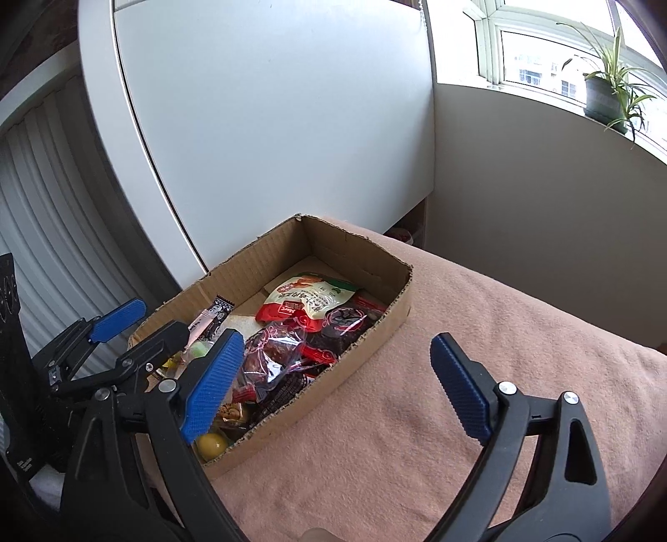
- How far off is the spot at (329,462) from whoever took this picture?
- 16.7 cm.
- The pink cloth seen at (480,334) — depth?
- 22.3 cm.
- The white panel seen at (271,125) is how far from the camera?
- 29.8 cm.
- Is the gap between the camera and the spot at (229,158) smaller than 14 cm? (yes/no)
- No.
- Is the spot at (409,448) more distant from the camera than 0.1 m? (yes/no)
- Yes.
